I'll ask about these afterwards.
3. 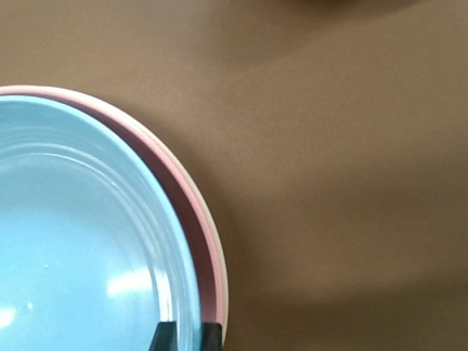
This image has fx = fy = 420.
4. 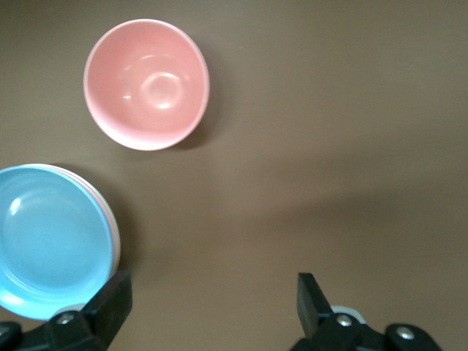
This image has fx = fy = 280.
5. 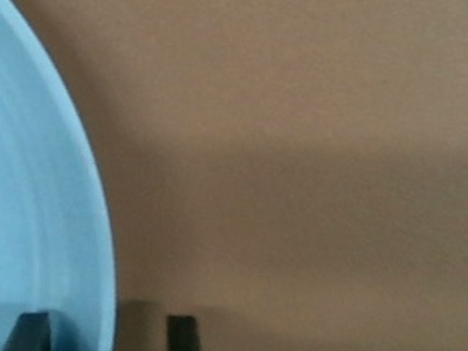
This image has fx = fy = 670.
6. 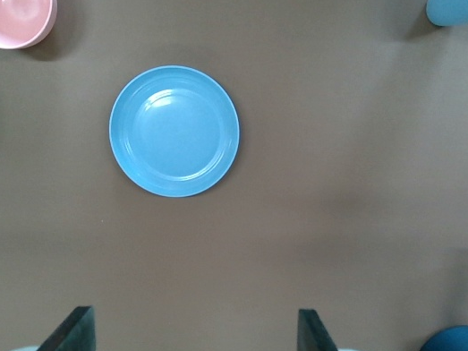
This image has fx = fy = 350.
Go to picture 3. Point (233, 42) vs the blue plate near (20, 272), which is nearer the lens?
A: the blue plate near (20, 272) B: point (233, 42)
A
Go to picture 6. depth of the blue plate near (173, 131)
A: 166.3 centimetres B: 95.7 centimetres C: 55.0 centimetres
C
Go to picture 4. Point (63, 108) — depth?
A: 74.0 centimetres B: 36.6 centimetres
B
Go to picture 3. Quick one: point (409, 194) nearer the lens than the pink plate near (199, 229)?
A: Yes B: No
B
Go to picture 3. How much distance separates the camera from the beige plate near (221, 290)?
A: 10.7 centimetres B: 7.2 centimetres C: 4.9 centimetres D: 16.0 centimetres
D
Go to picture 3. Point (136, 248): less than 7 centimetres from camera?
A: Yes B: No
B
